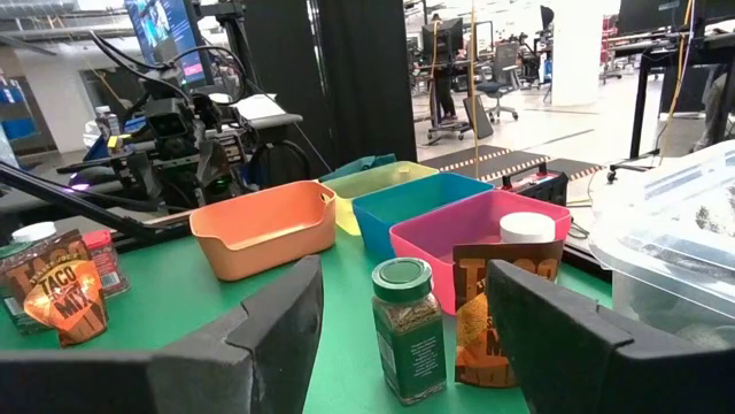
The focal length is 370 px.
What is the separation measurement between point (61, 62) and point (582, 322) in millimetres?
5517

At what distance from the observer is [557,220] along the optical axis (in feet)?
1.45

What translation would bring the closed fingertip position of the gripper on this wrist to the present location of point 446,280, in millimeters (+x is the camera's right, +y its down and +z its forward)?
(60, 52, 259)

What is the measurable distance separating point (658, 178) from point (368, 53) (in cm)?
224.7

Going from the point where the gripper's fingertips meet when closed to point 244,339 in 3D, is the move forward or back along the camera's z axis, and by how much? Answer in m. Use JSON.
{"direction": "back", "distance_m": 0.047}

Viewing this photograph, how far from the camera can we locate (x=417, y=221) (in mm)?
459

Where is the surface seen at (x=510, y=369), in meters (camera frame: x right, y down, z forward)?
(0.107, 0.127, 0.294)

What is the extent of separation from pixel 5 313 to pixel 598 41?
22.125ft

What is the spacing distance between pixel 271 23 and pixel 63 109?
3.50 metres

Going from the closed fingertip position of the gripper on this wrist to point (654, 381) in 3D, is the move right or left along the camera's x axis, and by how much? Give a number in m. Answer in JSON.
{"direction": "right", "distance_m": 0.027}

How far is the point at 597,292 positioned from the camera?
39.6 centimetres

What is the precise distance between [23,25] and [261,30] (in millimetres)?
3536

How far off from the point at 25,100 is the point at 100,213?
472.1 centimetres

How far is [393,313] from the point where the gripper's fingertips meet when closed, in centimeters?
17.0

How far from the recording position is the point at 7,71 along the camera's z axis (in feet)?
12.47

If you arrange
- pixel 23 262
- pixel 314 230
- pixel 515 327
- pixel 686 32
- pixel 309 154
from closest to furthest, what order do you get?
pixel 515 327
pixel 23 262
pixel 314 230
pixel 309 154
pixel 686 32

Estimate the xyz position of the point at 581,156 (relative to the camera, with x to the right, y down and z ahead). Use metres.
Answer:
(1.957, -0.485, 3.518)

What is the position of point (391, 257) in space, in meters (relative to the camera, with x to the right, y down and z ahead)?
(0.023, 0.065, 0.505)

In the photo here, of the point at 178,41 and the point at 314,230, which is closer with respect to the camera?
the point at 314,230

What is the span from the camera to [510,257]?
0.884 ft

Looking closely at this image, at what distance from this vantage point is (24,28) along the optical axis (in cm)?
385.9

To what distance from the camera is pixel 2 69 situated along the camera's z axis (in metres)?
3.78

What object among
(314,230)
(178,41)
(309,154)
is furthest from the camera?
(309,154)

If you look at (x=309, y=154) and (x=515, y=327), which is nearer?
(x=515, y=327)

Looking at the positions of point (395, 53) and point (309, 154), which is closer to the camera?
point (309, 154)

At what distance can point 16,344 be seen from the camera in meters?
0.44

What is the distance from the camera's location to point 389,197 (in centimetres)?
58.9
